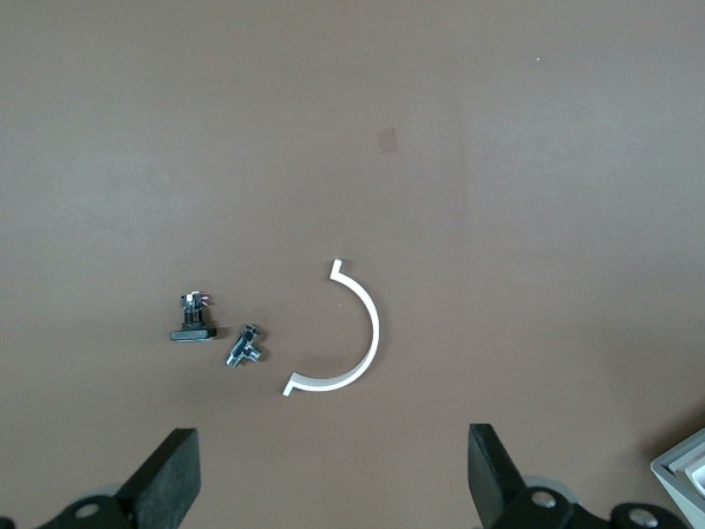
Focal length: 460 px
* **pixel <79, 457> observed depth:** 65.3 centimetres.
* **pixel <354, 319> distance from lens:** 61.2 centimetres.
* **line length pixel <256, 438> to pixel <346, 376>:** 15.7 centimetres.
